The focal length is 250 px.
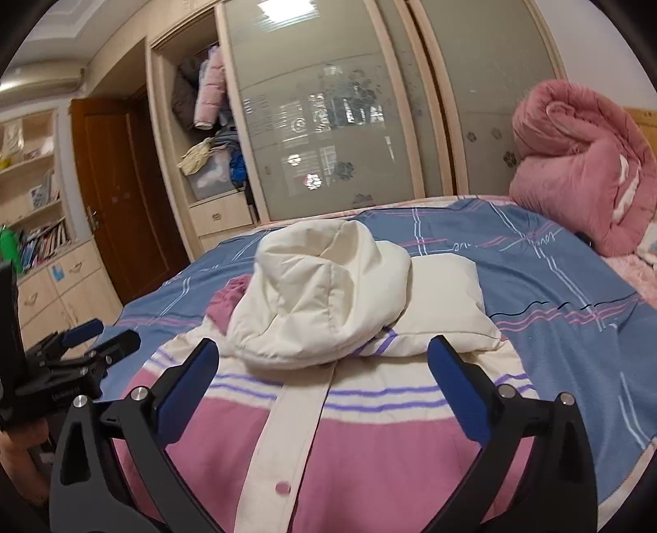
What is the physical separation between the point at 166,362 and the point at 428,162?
1201 mm

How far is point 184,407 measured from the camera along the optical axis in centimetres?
7.2

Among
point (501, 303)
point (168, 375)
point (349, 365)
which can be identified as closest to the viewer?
point (168, 375)

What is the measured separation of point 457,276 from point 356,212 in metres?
0.80

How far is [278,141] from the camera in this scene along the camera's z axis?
1097 millimetres

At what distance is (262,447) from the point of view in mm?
200

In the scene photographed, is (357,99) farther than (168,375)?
Yes

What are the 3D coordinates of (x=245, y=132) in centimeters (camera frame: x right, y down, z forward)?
(-39.5, -67.4, 109.1)

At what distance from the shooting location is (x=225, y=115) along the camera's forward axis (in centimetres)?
124.9

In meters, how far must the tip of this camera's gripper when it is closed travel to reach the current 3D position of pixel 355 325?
0.13

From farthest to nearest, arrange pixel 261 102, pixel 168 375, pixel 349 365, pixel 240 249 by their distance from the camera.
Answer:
pixel 261 102
pixel 240 249
pixel 349 365
pixel 168 375

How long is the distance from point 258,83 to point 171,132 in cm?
69.9

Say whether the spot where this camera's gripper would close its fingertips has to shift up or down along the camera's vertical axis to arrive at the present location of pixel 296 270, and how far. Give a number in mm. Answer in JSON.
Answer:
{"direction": "up", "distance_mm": 33}

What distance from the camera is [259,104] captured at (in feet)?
3.36

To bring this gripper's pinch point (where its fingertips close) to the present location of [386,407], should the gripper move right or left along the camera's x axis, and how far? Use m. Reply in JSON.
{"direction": "right", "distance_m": 0.059}

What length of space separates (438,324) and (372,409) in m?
0.12

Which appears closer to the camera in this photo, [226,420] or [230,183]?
[226,420]

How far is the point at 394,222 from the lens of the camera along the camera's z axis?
0.81 m

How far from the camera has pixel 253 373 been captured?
0.978 ft

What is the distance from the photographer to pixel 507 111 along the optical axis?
2.597ft

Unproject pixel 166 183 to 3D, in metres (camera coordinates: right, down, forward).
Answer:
(-0.966, -0.512, 1.268)

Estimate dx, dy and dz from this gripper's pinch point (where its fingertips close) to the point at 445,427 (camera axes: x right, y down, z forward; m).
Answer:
(0.107, 0.108, 0.046)

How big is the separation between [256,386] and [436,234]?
0.60m

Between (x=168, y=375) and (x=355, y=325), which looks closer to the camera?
(x=168, y=375)

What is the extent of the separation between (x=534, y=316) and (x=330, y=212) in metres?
1.04

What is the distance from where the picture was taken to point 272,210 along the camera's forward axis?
1.26 m

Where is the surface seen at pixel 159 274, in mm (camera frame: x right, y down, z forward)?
(-1535, 68, 1988)
